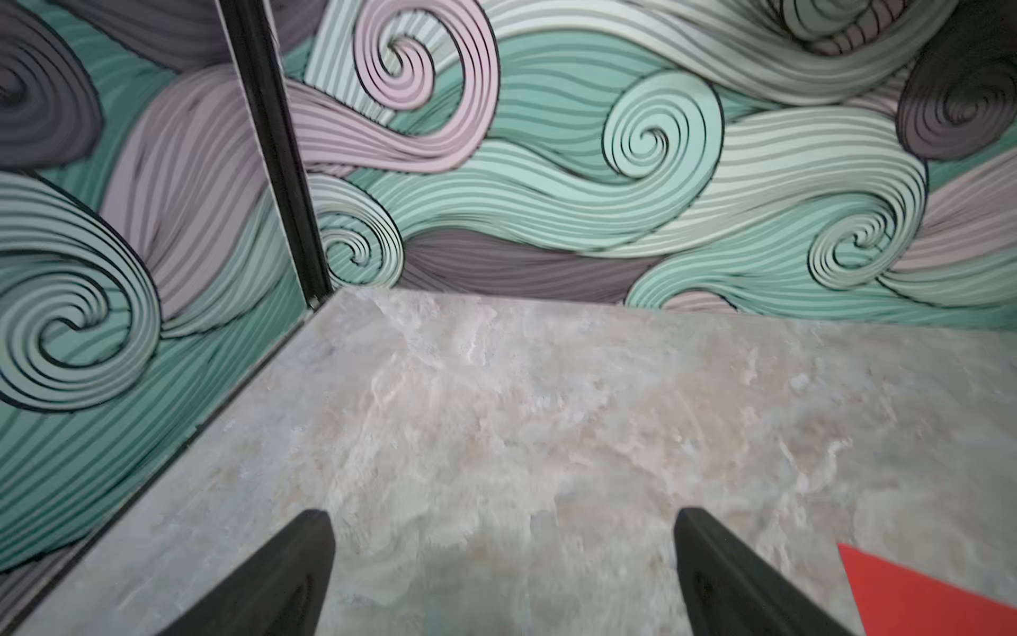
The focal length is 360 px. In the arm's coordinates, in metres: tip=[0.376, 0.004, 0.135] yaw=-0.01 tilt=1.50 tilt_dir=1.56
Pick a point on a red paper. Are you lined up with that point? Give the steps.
Red paper: pixel (909, 603)
Where the gripper would land if lowered vertically: below the image
Offset right in the image ≈ 0.245 m
Offset up in the image ≈ 0.044 m
Image right, in the arm's axes = (cos(yaw), sin(yaw)) = (cos(-0.01), sin(-0.01)) = (1.000, -0.010)
Image up, in the arm's axes = (-sin(yaw), cos(yaw)) = (0.010, 1.000)
Move = offset right · image right + offset up · image up = 0.245 · (1.000, -0.010) + 0.044 · (0.010, 1.000) = (0.245, 0.042) m
Target = tip + move = (0.376, 0.004) + (0.245, 0.042) = (0.621, 0.046) m
Length of the move = √(0.245² + 0.042²) = 0.249 m
Lined up (within 0.02 m)? 0.249 ≥ 0.02, so no
